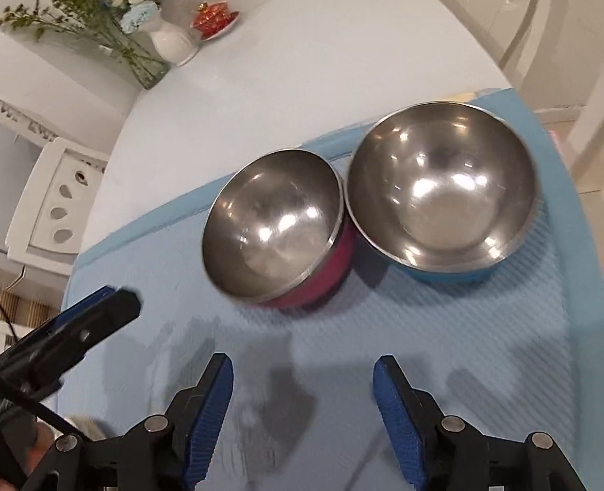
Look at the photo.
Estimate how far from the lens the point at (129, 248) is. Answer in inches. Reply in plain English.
I'd estimate 15.9 inches.
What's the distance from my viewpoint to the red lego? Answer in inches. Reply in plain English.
I'd need a view that shows the red lego, and this one doesn't.
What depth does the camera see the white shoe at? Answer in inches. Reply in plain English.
I don't see any white shoe in this image.
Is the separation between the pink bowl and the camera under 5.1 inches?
No.
